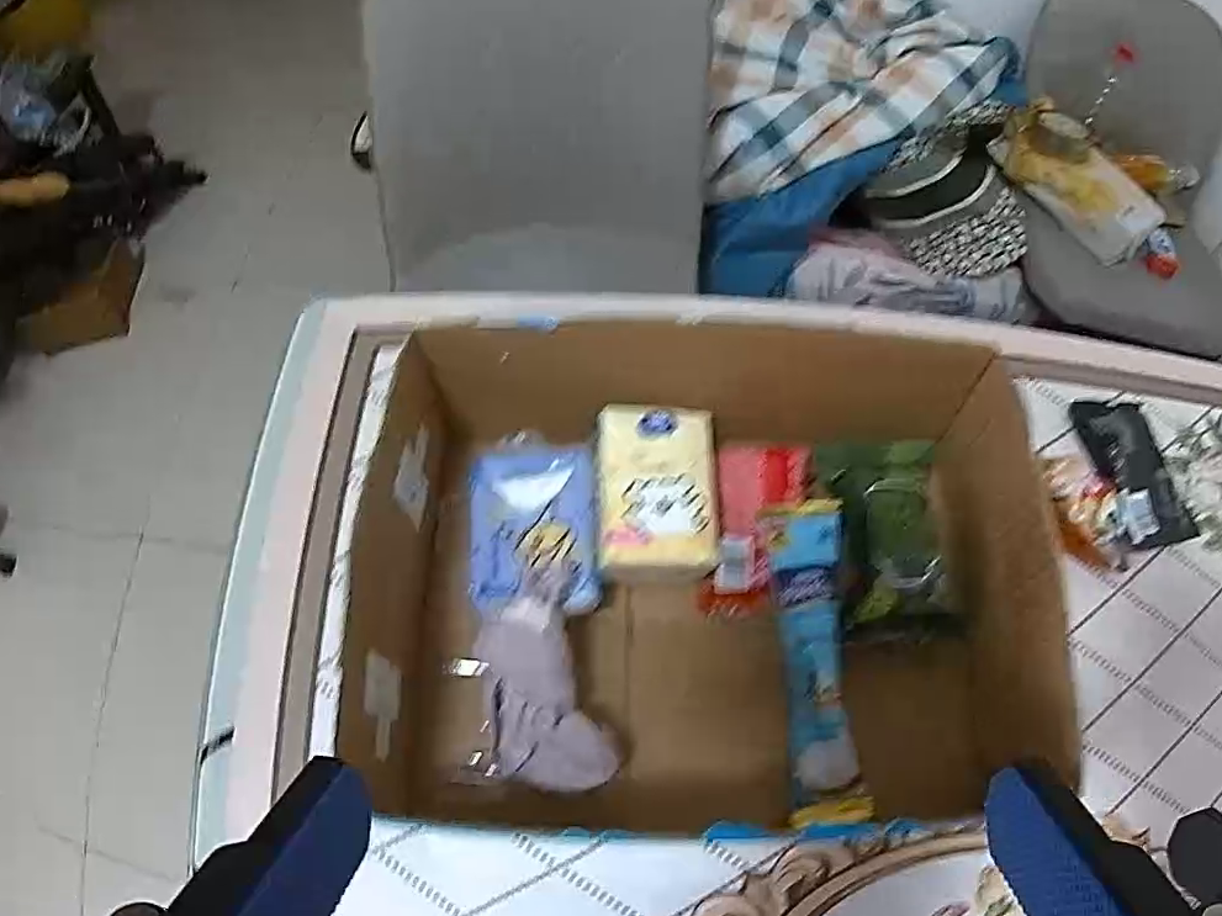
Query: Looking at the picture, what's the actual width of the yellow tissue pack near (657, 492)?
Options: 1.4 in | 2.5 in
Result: 2.5 in
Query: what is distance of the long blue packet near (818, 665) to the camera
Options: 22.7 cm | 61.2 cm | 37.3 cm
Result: 37.3 cm
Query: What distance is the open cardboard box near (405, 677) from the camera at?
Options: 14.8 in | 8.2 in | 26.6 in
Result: 14.8 in
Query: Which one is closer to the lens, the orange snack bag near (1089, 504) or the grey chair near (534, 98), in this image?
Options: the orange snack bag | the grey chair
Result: the orange snack bag
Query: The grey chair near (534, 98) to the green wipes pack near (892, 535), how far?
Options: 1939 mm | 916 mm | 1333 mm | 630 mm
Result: 630 mm
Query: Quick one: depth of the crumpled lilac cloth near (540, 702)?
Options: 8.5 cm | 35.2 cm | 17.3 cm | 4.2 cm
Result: 35.2 cm
